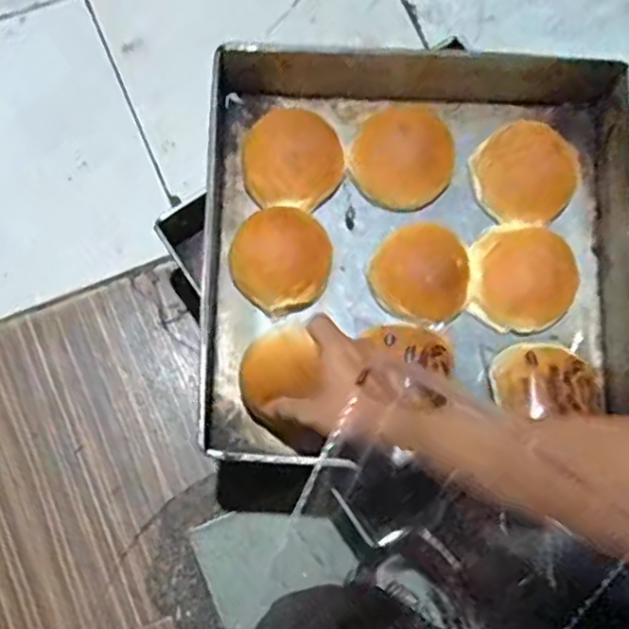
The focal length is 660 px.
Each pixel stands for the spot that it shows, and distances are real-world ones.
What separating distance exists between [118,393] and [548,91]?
580 mm

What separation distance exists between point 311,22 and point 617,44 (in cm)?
42.6

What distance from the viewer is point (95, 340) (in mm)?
800

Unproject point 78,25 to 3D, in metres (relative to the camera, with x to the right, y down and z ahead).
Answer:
(-0.323, -0.391, 0.920)

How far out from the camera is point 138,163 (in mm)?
872

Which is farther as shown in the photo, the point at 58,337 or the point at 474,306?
the point at 58,337

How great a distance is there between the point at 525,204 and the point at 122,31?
1.950 ft

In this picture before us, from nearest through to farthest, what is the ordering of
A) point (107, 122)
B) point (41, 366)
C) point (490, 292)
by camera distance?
point (490, 292) → point (41, 366) → point (107, 122)

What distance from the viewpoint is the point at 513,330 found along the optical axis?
2.317 feet

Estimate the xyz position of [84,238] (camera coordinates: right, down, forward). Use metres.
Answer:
(-0.295, -0.096, 0.839)

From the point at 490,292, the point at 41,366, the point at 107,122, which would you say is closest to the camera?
the point at 490,292

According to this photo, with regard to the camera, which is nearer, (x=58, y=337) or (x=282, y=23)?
(x=58, y=337)

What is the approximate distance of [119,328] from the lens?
809 mm

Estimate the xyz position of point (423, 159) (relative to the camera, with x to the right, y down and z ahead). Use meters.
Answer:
(0.110, -0.157, 0.717)

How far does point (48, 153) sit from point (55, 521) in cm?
47.5

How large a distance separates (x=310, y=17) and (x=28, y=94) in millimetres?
394

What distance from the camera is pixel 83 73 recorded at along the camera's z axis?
2.954 feet

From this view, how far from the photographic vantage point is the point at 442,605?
2.452 ft

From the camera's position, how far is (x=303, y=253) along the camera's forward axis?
0.69 meters

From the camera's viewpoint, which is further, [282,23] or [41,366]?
[282,23]

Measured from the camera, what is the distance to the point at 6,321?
79.7cm

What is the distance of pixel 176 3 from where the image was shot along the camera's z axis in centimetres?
95.8

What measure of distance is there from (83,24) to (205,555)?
2.371 feet
